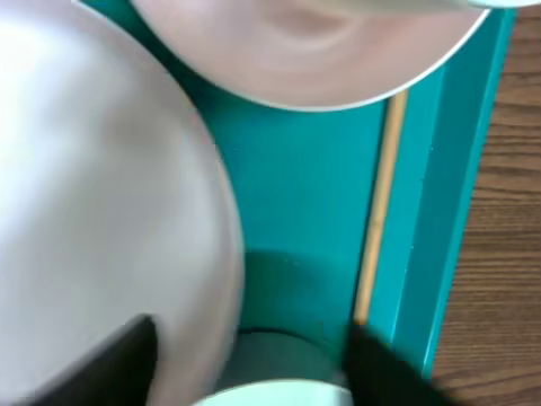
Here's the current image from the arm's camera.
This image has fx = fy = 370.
In this wrist-cam shot, should you move up or down to point straight at the pale pink plate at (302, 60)?
Options: down | up
Answer:
up
Estimate how far the wooden stick sits to the left or right of the gripper tips.
Options: right: 6 cm | left: 6 cm
Answer:
right: 6 cm
Quick one: lateral offset from the jaws to the pale pink plate?
Options: right: 2 cm | left: 2 cm
Answer:
right: 2 cm
the depth at the pale pink plate?
Options: 69 cm | 32 cm | 15 cm
Answer:
15 cm
if the hand moves 4 cm straight ahead, does it still fall short of the wooden stick
Options: No | Yes
Answer:
Yes
